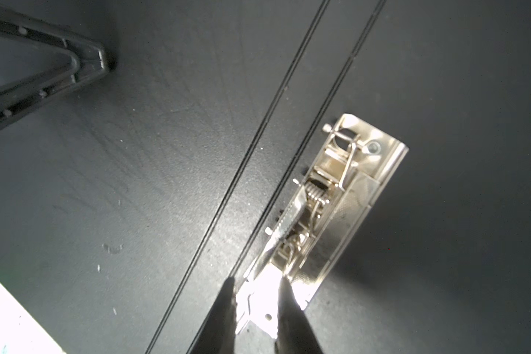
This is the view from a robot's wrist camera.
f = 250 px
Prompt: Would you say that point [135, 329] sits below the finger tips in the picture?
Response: Yes.

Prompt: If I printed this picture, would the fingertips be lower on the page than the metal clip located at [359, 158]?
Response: Yes.

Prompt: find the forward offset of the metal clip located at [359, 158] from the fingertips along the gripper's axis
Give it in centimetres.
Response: About 2.7 cm along the axis.

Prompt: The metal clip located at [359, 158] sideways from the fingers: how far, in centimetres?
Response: It's 4.3 cm to the right.

